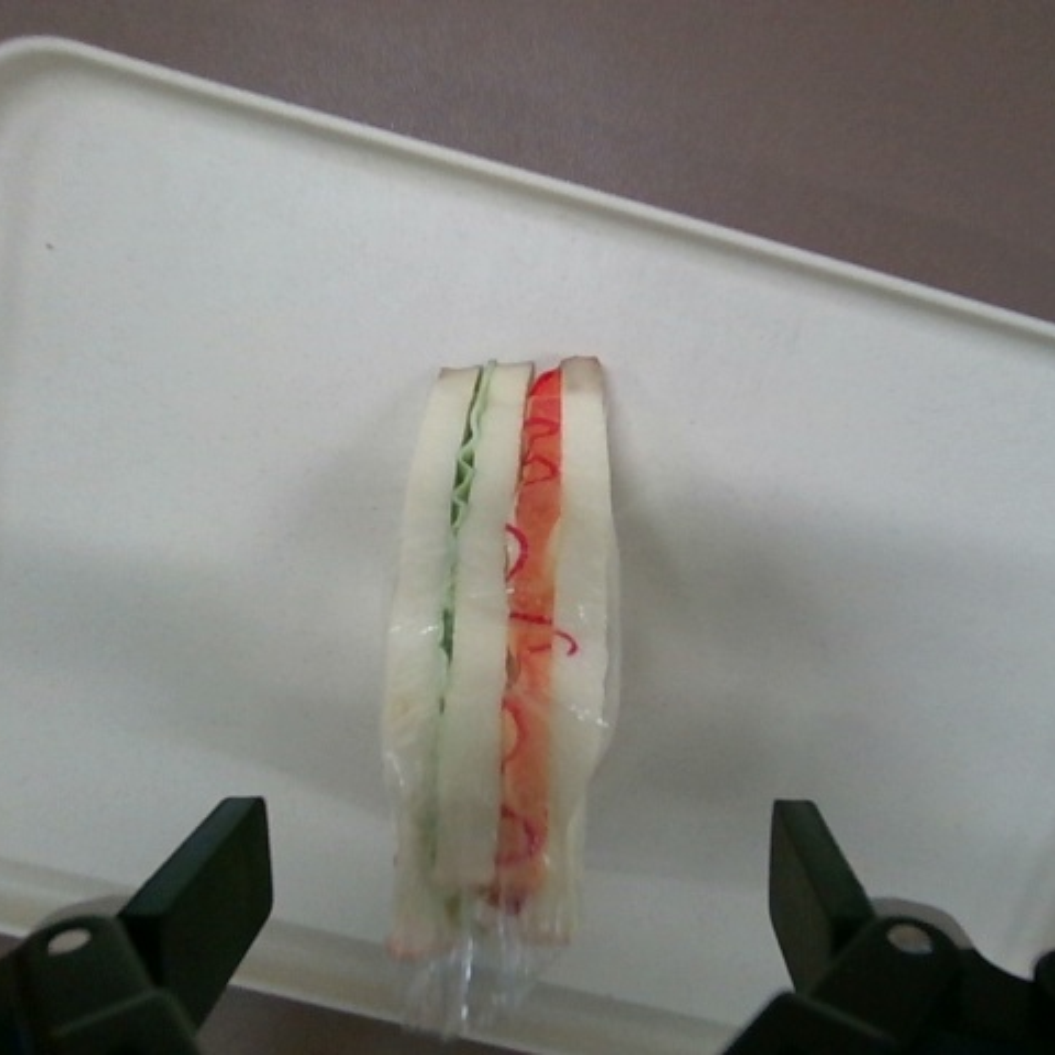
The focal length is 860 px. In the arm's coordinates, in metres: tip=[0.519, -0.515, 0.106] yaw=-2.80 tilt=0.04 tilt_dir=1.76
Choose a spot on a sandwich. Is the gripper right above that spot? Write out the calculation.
Sandwich: at (500, 684)
Spot straight below the gripper: (530, 788)
Gap right in the image ≈ -0.007 m
Gap up in the image ≈ 0.016 m
Image right, in the arm's axes = (cos(yaw), sin(yaw)) = (cos(-2.80), sin(-2.80)) = (-0.942, -0.335)
Image up, in the arm's axes = (-sin(yaw), cos(yaw)) = (0.335, -0.942)
Move = gap right × image right + gap up × image up = -0.007 × (-0.942, -0.335) + 0.016 × (0.335, -0.942) = (0.012, -0.013) m
New position = tip + move = (0.519, -0.515) + (0.012, -0.013) = (0.531, -0.528) m
Length of the move = √(0.012² + (-0.013)²) = 0.018 m
Lined up (within 0.02 m)? 0.018 < 0.02, so yes
